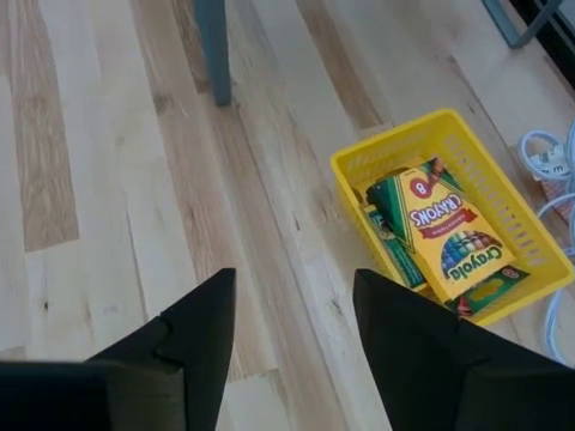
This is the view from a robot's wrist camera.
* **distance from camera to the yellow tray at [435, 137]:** 323 millimeters
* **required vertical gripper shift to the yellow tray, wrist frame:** Up 6 millimeters
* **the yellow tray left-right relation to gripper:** Right
